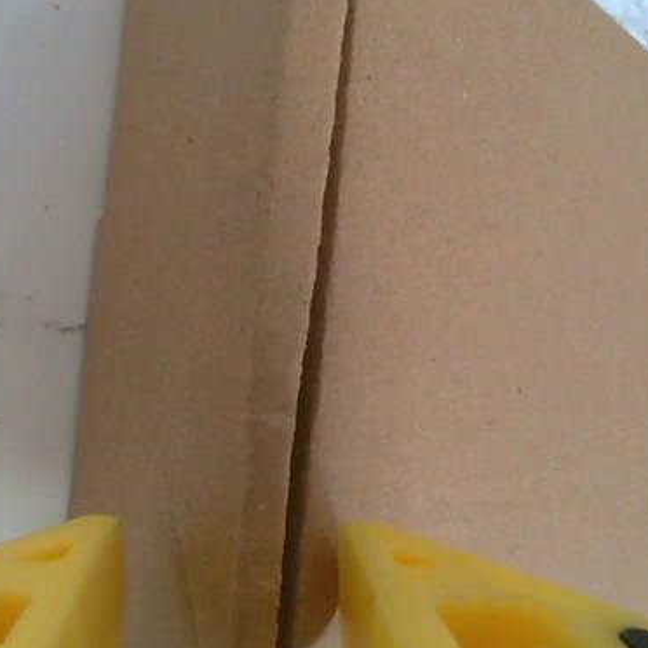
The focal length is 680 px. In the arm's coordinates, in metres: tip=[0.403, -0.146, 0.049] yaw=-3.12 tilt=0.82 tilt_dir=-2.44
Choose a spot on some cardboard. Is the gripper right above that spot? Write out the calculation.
Cardboard: at (526, 291)
Spot straight below the gripper: (231, 554)
Error right in the picture ≈ 0.062 m
Error up in the picture ≈ 0.039 m
Picture right, in the arm's axes = (cos(yaw), sin(yaw)) = (cos(-3.12), sin(-3.12)) = (-1.000, -0.022)
Picture up, in the arm's axes = (-sin(yaw), cos(yaw)) = (0.022, -1.000)
Move = error right · picture right + error up · picture up = 0.062 · (-1.000, -0.022) + 0.039 · (0.022, -1.000) = (-0.061, -0.040) m
Target = tip + move = (0.403, -0.146) + (-0.061, -0.040) = (0.342, -0.186) m
Distance to move = √((-0.061)² + (-0.040)²) = 0.073 m
Lined up (within 0.02 m)? 0.073 ≥ 0.02, so no
